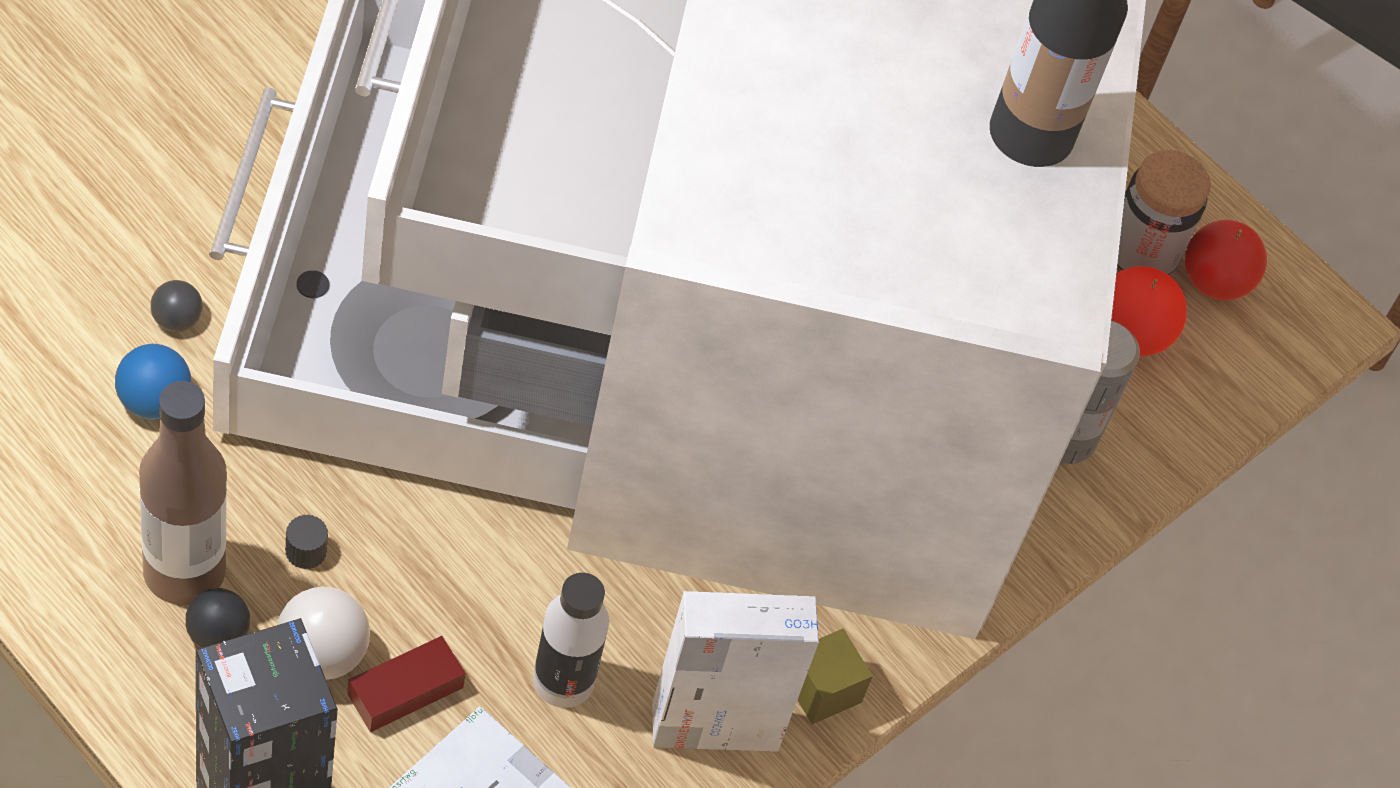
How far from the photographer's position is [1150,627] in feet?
10.165

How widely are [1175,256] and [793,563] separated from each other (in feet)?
1.510

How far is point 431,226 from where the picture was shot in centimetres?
192.4

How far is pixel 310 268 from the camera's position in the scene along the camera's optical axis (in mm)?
2268

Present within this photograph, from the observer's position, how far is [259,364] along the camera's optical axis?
2204 millimetres

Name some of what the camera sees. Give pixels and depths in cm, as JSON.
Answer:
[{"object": "coin", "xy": [312, 284], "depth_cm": 225.8}, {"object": "box", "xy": [734, 670], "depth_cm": 200.9}]

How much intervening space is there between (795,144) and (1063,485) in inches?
18.18

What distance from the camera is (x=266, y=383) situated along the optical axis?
6.940ft

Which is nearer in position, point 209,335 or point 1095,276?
point 1095,276

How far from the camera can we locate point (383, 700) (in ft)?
6.794

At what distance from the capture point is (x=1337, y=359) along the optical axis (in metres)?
2.387

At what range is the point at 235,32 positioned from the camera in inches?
94.83

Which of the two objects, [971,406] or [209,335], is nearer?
[971,406]

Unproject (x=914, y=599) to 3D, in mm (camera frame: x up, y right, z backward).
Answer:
(-153, 160, -2161)

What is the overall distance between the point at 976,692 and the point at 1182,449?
764mm

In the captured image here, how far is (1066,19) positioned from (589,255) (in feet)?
1.141

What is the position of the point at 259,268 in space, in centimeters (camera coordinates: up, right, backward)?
(9.3, -32.5, -214.6)

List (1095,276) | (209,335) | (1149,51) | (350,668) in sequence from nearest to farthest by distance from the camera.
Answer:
(1095,276) < (350,668) < (209,335) < (1149,51)
